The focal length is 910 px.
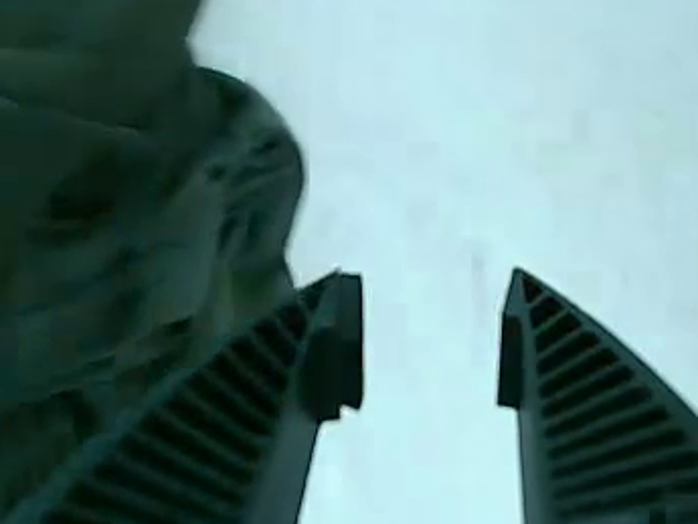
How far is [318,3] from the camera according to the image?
217 mm

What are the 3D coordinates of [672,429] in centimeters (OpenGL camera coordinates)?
(3.4, -1.7, -9.6)

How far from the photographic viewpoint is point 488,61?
0.21m

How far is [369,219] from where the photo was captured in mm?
227

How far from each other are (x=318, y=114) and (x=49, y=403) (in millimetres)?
92

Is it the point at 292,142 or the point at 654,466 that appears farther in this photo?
the point at 292,142

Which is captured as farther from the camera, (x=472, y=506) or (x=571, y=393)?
(x=472, y=506)

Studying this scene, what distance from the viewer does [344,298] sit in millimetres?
127

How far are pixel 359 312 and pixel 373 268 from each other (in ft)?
0.34

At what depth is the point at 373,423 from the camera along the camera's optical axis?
0.780 feet

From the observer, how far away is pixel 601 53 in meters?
0.21

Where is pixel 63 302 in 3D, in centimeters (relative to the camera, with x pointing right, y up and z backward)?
(-6.2, -0.8, -20.5)

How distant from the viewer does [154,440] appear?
0.324ft

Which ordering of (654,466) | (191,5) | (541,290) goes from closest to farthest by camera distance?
1. (654,466)
2. (541,290)
3. (191,5)

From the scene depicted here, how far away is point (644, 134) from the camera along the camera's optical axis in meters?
0.21

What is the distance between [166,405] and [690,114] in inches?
6.10

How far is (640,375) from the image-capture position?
0.341ft

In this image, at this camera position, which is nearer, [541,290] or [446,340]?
[541,290]

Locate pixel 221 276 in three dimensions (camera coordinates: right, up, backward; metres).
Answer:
(-0.029, -0.003, -0.211)

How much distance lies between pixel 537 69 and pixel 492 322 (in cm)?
6.3

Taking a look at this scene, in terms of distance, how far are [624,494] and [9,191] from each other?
0.14 m

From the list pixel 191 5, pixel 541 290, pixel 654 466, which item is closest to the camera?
pixel 654 466

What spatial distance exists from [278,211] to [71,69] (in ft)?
0.20
